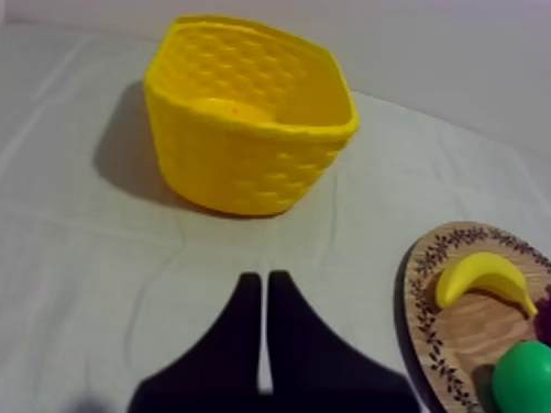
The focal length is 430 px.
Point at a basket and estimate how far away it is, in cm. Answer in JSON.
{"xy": [226, 90], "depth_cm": 52.6}
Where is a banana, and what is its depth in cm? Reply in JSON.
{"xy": [485, 271], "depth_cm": 39.0}
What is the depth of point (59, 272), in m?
0.311
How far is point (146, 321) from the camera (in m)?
0.302
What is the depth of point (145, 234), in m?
0.366
